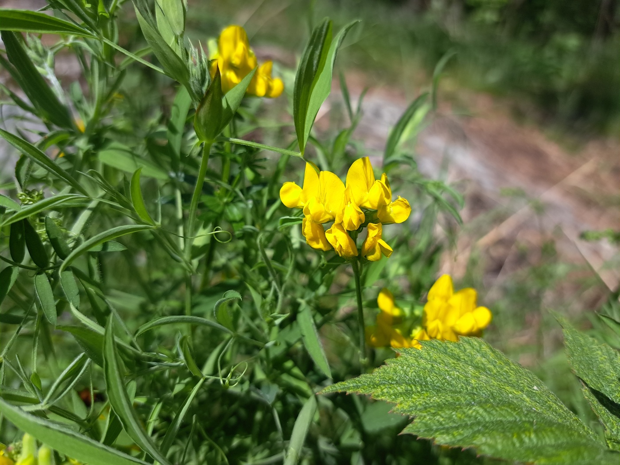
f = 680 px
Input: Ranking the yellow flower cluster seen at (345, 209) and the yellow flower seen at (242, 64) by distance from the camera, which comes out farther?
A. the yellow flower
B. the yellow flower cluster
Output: A.
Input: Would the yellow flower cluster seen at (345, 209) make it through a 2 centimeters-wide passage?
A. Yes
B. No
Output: B.
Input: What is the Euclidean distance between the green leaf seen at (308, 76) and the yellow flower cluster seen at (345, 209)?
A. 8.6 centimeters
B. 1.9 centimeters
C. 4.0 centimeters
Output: C.
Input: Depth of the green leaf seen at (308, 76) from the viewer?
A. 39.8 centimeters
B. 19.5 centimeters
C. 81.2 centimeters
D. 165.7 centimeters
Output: B.
